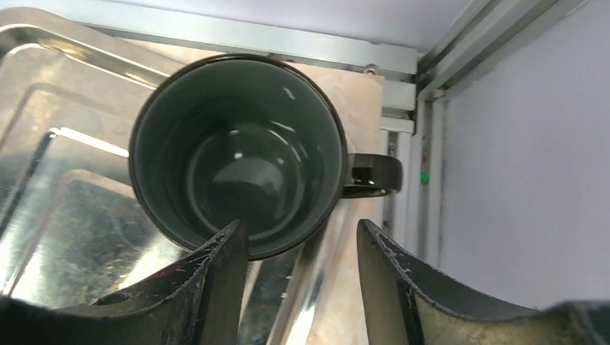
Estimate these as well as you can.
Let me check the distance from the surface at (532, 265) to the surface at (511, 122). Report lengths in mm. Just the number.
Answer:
89
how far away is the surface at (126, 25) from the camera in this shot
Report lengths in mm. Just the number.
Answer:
260
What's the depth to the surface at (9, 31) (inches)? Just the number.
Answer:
9.2
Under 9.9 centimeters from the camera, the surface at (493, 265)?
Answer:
no
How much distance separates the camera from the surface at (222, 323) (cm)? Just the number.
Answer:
9.8
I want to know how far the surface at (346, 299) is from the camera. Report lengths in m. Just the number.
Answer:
0.237
